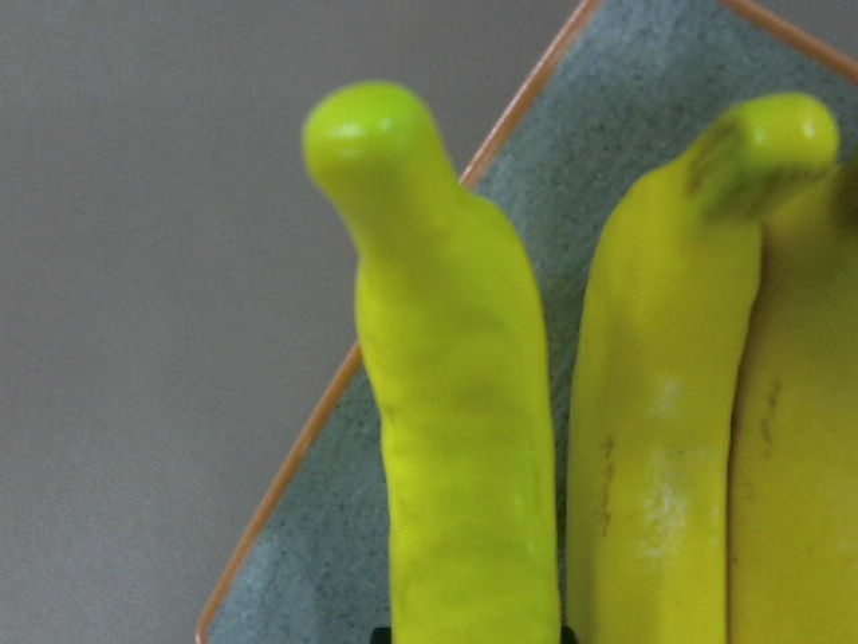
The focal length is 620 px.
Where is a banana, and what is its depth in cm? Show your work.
Pixel: (448, 307)
Endpoints: (370, 379), (545, 347)
Size in pixels = √((545 - 370)² + (379 - 347)²) = 178 px
Actual size ≈ 3.2 cm
Distance from the camera = focal length × actual size / size in pixels = 620 × 3.2 / 178 = 11.1 cm
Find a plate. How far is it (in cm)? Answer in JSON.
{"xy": [636, 74], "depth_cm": 14.5}
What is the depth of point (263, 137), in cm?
21.6
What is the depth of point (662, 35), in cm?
14.1
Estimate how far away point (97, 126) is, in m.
0.22
